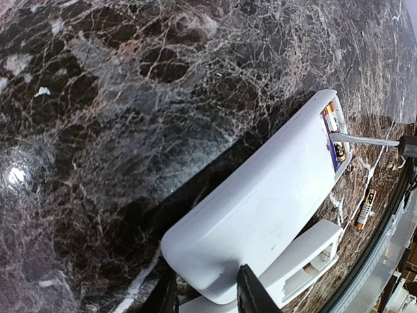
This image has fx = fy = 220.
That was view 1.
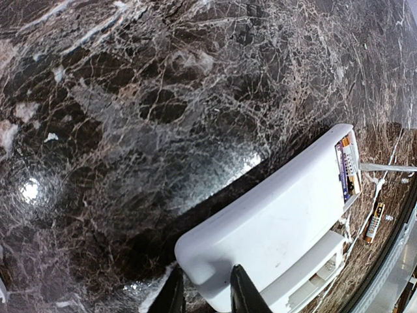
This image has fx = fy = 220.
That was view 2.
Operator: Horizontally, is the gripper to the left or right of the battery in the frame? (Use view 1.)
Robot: Left
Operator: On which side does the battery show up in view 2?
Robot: Right
